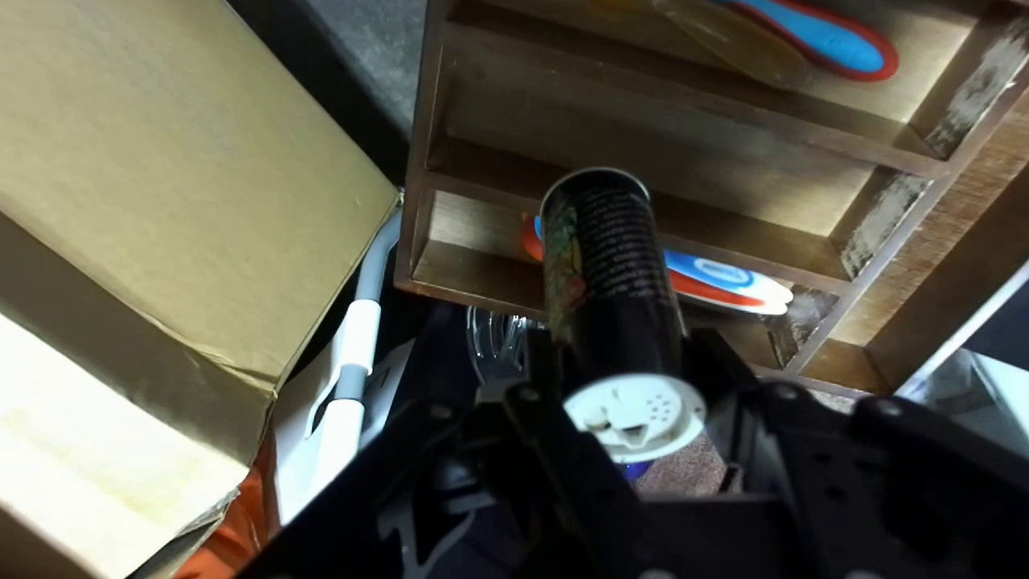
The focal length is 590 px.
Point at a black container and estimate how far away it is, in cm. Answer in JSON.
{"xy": [612, 306], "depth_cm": 16.2}
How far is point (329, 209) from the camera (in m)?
0.526
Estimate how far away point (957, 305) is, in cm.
32.3
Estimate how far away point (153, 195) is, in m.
0.389
